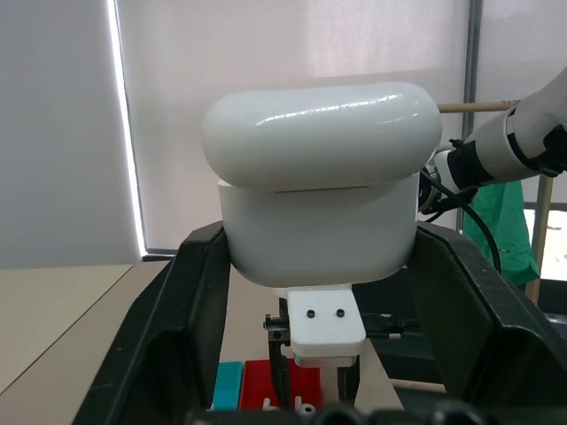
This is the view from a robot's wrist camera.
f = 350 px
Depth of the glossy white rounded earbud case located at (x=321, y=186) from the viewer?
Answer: Around 7.8 centimeters.
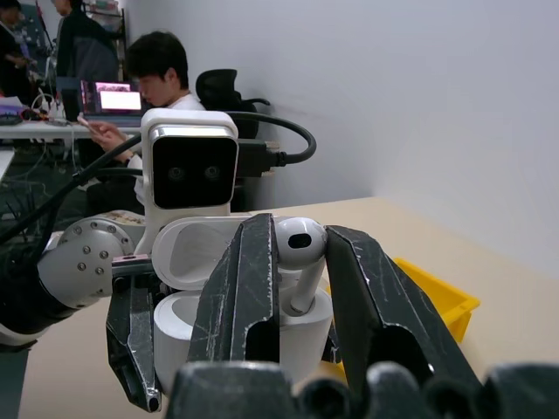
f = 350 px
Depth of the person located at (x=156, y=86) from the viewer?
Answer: Around 118.9 centimeters.
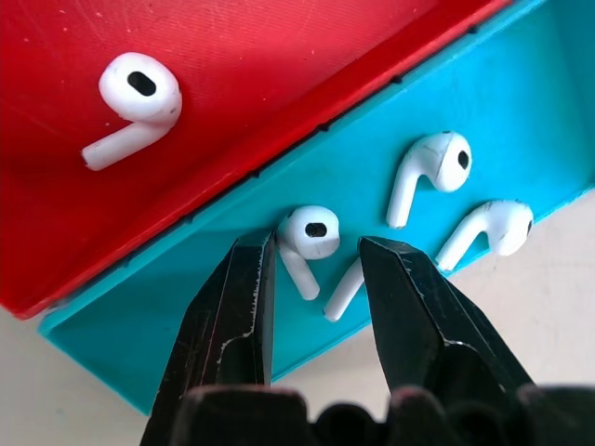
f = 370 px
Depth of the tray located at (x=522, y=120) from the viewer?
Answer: Around 10.5 centimeters.
